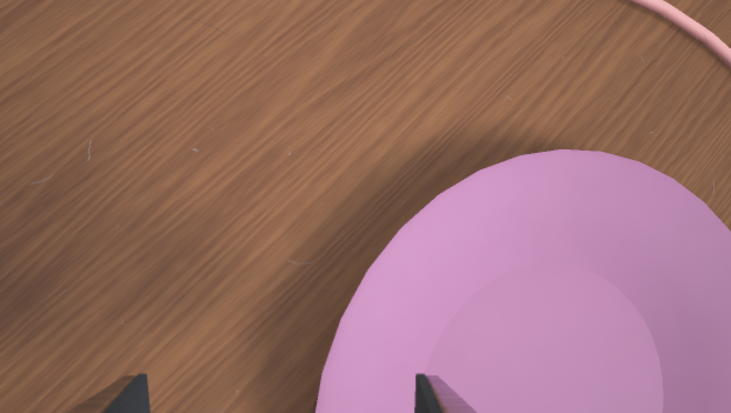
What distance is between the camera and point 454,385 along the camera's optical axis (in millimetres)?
160

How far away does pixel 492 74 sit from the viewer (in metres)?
0.179

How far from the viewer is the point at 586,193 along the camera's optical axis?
16.9cm

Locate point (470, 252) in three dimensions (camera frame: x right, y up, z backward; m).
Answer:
(0.040, -0.018, -0.158)

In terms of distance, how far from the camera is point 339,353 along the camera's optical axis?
0.425ft

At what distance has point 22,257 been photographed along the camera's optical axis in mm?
122

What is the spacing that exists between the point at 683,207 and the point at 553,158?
2.62 inches

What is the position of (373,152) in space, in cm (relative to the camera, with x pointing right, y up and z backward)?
(0.2, 2.1, -16.0)

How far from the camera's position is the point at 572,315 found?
0.178 metres

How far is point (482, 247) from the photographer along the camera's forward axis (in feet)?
0.526

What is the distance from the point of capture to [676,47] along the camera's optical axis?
0.210 meters

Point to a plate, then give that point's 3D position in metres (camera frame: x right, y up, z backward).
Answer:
(562, 341), at (0.083, -0.058, -0.176)

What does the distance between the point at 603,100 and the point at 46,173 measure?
22.7 centimetres
